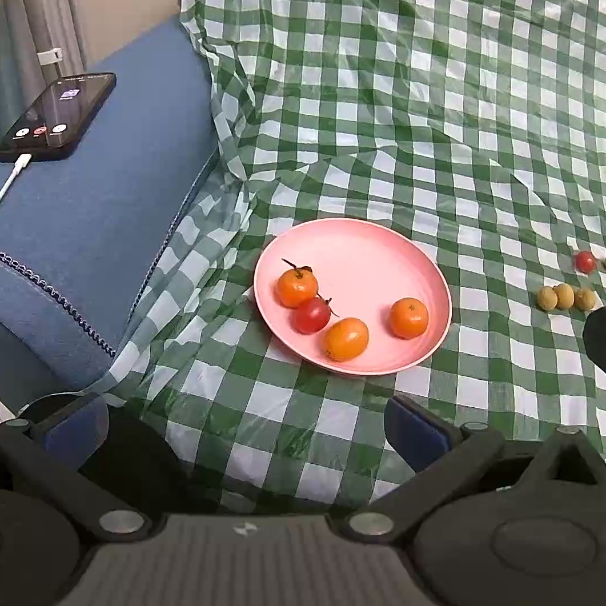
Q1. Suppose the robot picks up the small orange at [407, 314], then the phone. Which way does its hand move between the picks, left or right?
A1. left

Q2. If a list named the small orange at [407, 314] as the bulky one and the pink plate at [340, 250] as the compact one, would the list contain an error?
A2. yes

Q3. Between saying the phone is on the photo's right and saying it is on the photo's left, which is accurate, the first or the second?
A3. the second

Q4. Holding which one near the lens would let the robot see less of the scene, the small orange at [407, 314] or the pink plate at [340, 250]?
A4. the pink plate

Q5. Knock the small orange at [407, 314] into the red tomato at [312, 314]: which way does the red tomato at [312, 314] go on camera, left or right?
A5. left

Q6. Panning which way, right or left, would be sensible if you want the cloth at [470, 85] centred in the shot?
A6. right

